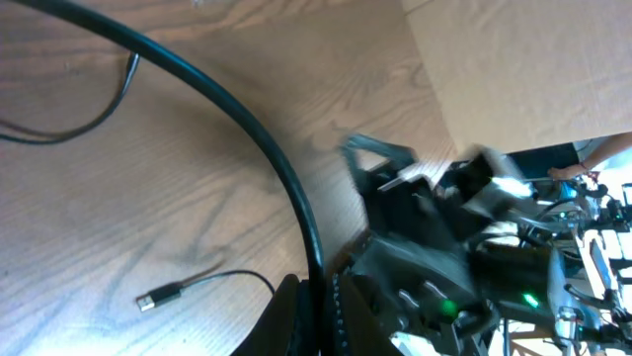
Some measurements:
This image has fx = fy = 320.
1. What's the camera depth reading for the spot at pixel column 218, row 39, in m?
0.419 m
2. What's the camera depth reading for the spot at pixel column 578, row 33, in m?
0.598 m
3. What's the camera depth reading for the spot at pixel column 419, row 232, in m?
0.267 m
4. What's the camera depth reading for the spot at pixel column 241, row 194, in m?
0.414 m
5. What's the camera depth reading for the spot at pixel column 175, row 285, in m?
0.347 m
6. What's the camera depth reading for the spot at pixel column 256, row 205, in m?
0.427 m
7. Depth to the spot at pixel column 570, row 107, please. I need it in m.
0.667 m
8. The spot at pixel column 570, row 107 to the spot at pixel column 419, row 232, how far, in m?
0.630 m
